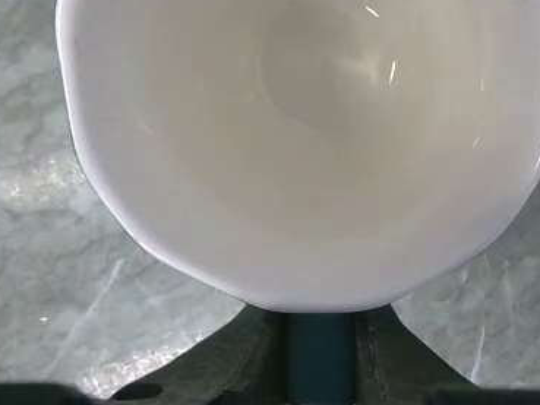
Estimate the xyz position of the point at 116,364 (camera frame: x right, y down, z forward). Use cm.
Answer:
(-6.6, 7.1, 25.8)

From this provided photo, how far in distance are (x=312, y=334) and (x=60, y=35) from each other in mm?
70

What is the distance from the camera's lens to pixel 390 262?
0.325 feet

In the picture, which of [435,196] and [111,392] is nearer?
[435,196]

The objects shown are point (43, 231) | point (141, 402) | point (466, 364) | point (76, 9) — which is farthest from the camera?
point (43, 231)

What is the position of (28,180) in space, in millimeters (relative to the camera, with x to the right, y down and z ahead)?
(-98, -9, 250)

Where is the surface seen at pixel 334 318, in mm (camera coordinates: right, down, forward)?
(13, 23, 113)

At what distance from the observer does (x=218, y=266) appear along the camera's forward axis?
0.103 metres

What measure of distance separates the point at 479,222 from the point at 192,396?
0.055 m

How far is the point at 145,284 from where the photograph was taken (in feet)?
0.814

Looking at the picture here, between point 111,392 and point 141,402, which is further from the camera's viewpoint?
point 111,392

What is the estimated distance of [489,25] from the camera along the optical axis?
0.093 m

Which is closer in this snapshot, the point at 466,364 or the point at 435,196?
the point at 435,196

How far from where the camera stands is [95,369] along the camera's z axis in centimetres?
26.0

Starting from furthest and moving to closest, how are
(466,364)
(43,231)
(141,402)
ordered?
(43,231)
(466,364)
(141,402)

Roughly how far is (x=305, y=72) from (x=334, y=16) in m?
0.012

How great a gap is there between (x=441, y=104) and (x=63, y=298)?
203 mm

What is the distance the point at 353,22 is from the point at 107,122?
0.049 m

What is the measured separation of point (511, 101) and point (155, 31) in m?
0.062

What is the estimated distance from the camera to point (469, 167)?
3.85 inches

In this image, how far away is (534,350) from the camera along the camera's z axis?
21.9 cm

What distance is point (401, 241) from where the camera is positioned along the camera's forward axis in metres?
0.100

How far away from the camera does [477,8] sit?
0.093 meters
